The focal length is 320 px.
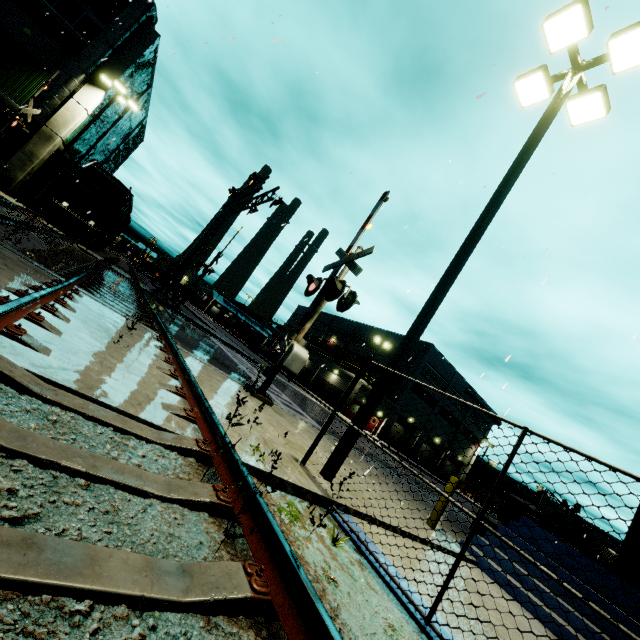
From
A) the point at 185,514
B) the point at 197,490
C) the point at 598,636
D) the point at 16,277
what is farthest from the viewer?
the point at 598,636

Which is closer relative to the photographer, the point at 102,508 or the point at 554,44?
the point at 102,508

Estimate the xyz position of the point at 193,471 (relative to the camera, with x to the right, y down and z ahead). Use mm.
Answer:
(-1089, 1305, 2756)

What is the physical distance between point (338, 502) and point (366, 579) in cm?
127

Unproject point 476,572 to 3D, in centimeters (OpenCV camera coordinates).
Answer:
(310, 500, 634)

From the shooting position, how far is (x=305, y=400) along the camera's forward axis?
80.5 ft

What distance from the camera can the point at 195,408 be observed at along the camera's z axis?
3.96 m

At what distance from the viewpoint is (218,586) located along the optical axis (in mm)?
1634

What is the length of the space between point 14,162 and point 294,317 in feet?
196

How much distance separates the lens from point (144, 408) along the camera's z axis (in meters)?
3.19

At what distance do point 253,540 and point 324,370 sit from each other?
42.9m

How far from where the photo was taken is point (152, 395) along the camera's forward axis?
367 cm

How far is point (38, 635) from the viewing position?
1.07 meters

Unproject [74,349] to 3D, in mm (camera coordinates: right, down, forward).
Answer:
(-2652, 319, 3457)

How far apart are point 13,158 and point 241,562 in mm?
28158

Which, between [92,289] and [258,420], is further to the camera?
[92,289]

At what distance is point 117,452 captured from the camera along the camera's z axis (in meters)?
2.31

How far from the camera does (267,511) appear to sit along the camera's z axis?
2.24m

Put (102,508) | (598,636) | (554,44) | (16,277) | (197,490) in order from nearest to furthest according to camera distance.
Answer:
(102,508) → (197,490) → (16,277) → (598,636) → (554,44)

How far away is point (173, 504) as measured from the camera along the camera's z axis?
2.15 meters

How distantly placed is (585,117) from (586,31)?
1795 millimetres

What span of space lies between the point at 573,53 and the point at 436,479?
148ft

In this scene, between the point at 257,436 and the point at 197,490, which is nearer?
the point at 197,490
